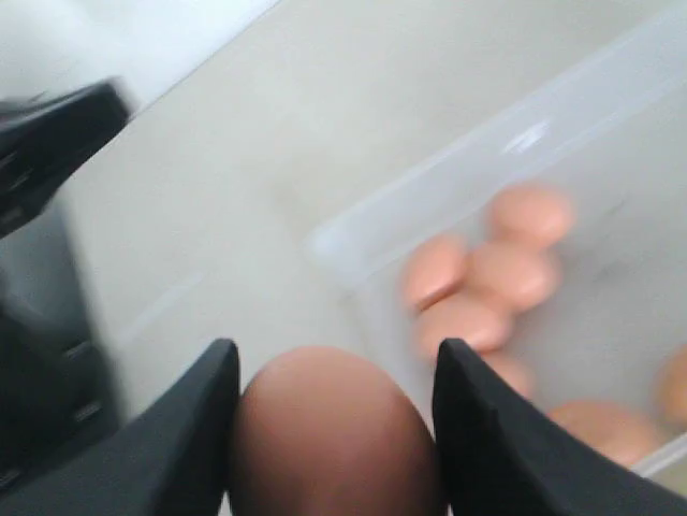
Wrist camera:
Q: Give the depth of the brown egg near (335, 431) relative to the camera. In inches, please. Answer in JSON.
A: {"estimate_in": 3.6}
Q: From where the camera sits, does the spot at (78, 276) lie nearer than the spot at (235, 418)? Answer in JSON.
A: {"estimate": false}
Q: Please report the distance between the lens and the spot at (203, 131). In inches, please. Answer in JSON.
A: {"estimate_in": 28.3}
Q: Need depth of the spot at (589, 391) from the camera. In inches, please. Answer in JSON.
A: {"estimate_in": 12.8}
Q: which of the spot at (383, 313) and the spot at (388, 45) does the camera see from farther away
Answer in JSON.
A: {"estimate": "spot at (388, 45)"}
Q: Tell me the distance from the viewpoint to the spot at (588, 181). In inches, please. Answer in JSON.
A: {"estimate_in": 16.0}
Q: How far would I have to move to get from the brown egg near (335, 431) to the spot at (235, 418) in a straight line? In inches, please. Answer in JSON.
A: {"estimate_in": 1.0}
